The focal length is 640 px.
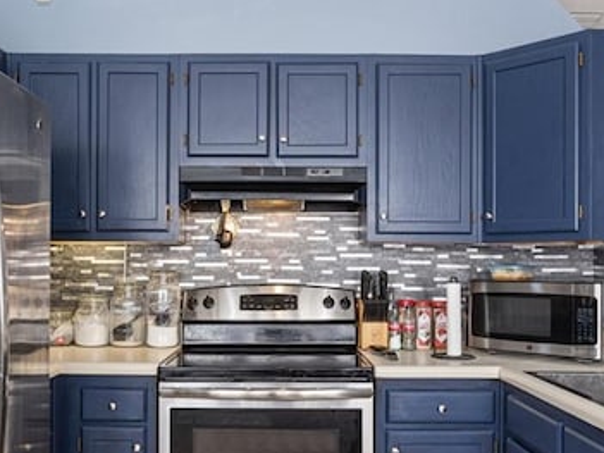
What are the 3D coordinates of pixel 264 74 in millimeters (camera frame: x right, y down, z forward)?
(-161, -627, 2743)

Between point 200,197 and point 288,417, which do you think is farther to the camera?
point 200,197

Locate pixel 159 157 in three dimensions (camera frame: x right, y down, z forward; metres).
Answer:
(-0.60, -0.28, 2.70)

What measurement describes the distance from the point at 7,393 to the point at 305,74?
1.78 meters

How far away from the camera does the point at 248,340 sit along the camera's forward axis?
105 inches

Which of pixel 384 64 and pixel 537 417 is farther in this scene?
pixel 384 64

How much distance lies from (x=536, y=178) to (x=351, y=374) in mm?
1070

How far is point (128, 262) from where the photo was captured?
2.95 m

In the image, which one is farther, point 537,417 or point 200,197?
point 200,197

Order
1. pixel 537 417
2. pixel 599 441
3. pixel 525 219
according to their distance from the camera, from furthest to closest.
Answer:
1. pixel 525 219
2. pixel 537 417
3. pixel 599 441

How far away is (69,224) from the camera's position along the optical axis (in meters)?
2.65

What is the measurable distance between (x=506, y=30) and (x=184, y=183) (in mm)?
1661

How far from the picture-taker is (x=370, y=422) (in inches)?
88.1

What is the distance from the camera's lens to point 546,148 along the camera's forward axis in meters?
2.55

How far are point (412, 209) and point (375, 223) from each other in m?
0.16

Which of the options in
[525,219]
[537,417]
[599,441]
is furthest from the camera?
[525,219]

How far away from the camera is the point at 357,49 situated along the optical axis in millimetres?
3070

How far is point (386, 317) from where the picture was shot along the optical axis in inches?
108

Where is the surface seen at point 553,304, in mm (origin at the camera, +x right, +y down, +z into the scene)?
(970, 303, 2513)

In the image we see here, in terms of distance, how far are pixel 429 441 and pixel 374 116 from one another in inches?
52.4

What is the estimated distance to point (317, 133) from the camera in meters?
2.74

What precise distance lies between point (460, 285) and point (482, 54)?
1.05m

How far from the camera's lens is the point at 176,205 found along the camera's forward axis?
8.83ft
